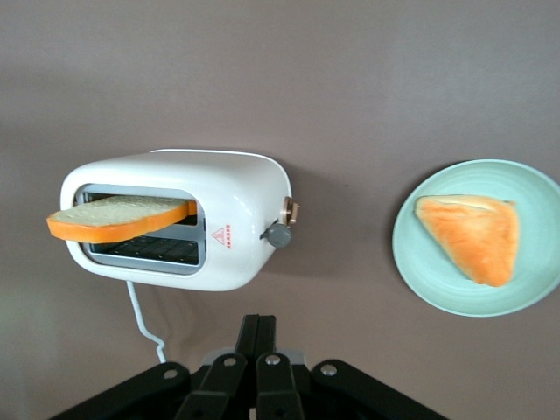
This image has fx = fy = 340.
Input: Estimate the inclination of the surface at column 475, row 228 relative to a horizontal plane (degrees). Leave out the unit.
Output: 12
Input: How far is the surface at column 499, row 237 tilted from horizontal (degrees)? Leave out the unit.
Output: 30
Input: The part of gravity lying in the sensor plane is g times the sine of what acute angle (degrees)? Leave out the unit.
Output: 19
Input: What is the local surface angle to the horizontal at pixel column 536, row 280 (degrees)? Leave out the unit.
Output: 19
